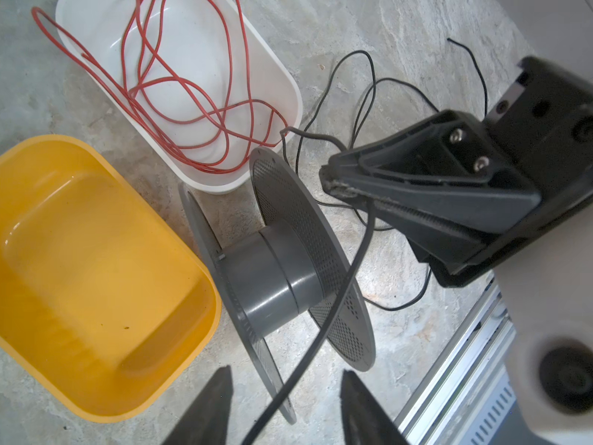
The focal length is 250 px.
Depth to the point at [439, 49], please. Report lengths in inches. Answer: Looks like 16.8in.
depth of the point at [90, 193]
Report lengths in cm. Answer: Around 27.7cm.
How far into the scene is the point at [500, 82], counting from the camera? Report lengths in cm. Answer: The depth is 45.1cm.
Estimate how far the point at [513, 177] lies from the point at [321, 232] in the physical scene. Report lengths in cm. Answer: Roughly 8.8cm in a straight line.
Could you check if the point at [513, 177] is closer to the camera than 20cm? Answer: Yep.
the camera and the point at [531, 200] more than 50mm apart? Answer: Yep.
